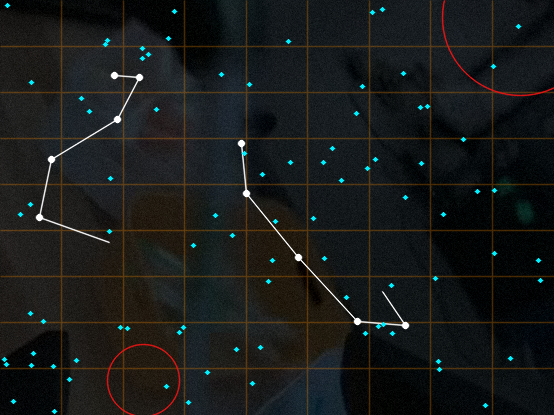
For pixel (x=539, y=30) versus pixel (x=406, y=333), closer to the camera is pixel (x=406, y=333).
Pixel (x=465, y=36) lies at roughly 4.48 meters from the camera.
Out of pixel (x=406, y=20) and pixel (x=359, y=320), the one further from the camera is pixel (x=406, y=20).
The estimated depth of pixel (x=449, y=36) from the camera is 4.58 meters.
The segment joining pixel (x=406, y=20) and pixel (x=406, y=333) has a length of 2.65 meters.
